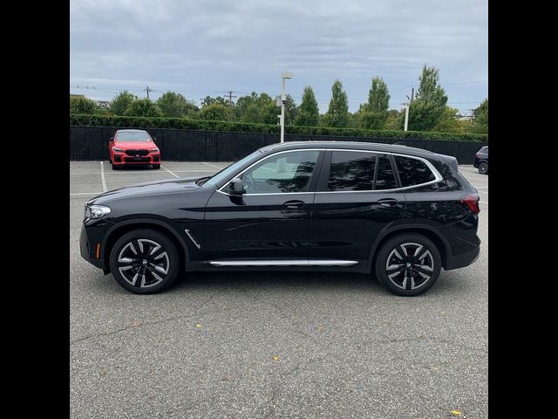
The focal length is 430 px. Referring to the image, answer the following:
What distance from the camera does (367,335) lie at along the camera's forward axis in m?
3.78

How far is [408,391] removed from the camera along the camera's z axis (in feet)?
9.70

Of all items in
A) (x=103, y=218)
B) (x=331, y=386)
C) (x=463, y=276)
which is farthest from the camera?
(x=463, y=276)

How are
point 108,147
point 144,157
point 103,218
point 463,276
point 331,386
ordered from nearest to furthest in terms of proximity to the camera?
point 331,386 < point 103,218 < point 463,276 < point 144,157 < point 108,147

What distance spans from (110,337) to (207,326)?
2.70ft

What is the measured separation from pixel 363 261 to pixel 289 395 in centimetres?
212

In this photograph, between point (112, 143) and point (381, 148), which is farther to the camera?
point (112, 143)

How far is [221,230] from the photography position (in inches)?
178

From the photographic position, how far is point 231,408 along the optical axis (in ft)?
8.93

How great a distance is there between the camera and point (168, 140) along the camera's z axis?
24359 millimetres

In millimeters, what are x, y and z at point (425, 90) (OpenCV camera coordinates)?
(14814, -12001, 43031)

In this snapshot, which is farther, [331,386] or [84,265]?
[84,265]

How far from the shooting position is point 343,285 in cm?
502

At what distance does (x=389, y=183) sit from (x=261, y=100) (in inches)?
2057

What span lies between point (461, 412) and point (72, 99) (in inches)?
1270

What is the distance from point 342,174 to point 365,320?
1.61 metres

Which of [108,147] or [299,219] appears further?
[108,147]

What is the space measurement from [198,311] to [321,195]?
1.75 meters

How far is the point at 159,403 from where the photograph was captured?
2.76m

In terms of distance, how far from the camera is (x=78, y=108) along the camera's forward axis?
90.4 ft

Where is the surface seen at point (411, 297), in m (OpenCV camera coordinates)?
(1.47, 0.98, 4.76)

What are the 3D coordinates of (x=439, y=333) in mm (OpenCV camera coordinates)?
(1463, 1122, 3881)

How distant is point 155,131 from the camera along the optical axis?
2403 centimetres
